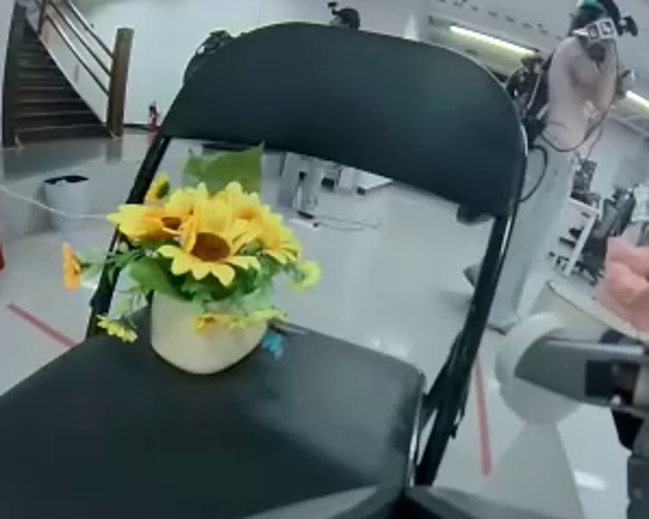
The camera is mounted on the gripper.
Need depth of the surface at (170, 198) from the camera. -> approximately 31.1 cm
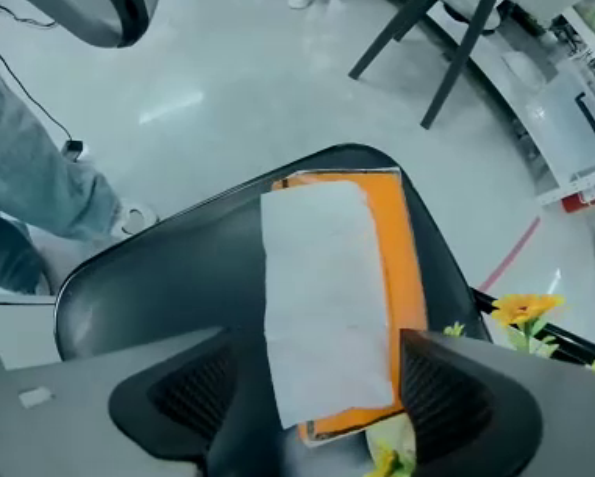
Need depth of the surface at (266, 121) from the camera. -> approximately 67.6 cm
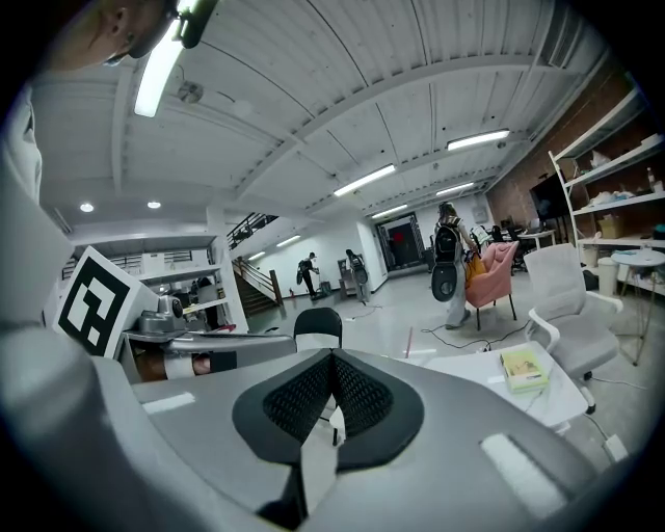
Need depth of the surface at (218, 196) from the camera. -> approximately 220.9 cm
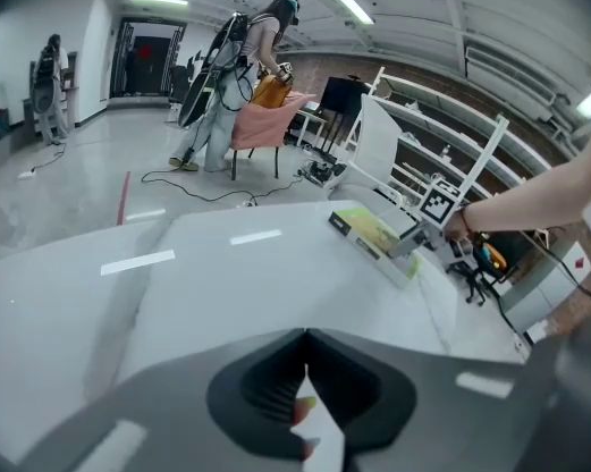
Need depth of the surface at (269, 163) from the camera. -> approximately 199.4 cm
